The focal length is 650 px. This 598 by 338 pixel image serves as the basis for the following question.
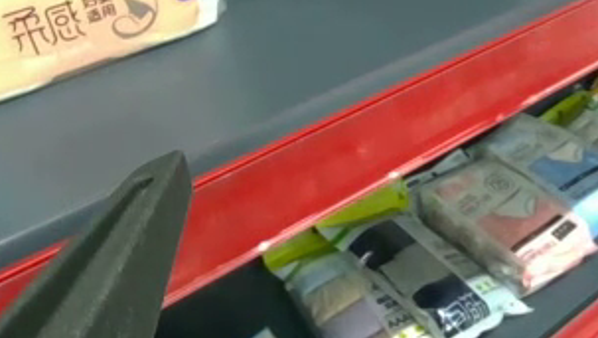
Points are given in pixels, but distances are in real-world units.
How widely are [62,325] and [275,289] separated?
0.69 meters

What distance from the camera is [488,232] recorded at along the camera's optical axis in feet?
2.37

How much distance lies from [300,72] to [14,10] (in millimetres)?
118

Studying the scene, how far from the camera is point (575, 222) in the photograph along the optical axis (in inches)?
27.92

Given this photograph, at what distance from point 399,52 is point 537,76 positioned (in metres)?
0.09

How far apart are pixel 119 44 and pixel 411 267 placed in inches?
17.38

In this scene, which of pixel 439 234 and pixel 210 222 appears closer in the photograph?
pixel 210 222

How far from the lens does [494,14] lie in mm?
319

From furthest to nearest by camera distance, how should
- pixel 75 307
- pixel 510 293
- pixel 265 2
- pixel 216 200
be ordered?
pixel 510 293, pixel 265 2, pixel 216 200, pixel 75 307

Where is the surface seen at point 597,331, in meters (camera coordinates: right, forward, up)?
(0.337, 0.692, -0.184)

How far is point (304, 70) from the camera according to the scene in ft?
0.97

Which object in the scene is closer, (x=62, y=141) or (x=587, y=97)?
(x=62, y=141)

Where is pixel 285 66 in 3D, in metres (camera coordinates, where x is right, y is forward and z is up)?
(-0.005, 0.301, 0.046)

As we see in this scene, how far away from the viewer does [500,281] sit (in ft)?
2.25

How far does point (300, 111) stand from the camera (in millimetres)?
273

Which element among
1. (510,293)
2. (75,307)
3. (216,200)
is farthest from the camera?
(510,293)

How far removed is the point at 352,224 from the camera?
732 mm

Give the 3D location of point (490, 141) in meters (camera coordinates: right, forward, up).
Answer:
(0.252, 0.838, 0.035)

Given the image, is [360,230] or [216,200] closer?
[216,200]

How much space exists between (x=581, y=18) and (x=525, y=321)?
1.385 feet

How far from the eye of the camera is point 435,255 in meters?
0.69

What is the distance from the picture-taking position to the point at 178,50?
0.32 m

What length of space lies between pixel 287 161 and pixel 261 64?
0.06 m
